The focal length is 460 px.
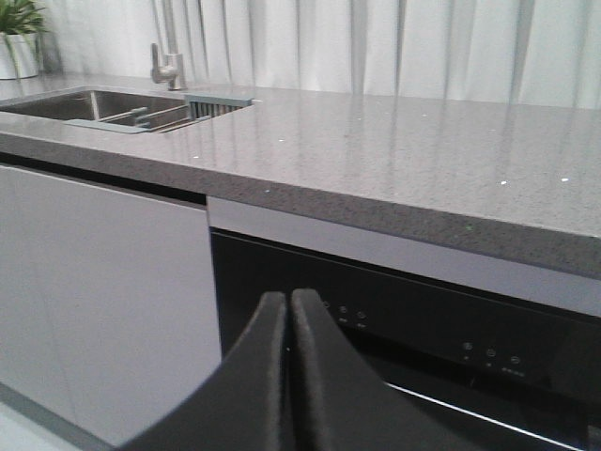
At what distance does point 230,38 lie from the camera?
1.29m

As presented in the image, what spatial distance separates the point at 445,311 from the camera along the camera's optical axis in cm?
54.4

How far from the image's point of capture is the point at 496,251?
48.3 centimetres

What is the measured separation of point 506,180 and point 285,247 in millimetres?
291

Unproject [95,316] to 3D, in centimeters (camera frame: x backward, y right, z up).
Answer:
(-92.2, -38.0, -21.9)

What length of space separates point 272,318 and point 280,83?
1.23 metres

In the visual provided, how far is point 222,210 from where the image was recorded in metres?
0.66

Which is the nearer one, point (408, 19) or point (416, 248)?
point (416, 248)

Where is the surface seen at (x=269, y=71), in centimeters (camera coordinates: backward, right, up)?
(-128.3, -4.9, 36.9)

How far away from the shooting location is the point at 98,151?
73.9cm

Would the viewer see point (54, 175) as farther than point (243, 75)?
No

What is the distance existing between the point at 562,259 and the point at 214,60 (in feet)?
3.67

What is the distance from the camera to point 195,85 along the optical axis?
133.8 centimetres

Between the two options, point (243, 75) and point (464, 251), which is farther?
point (243, 75)

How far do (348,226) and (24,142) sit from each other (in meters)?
0.62

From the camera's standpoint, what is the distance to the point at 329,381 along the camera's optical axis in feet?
0.25

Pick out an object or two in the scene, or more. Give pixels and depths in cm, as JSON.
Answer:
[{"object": "potted plant", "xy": [19, 28], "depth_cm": 149.5}, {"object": "tap", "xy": [174, 71], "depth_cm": 124.4}]

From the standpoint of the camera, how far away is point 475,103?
3.308ft
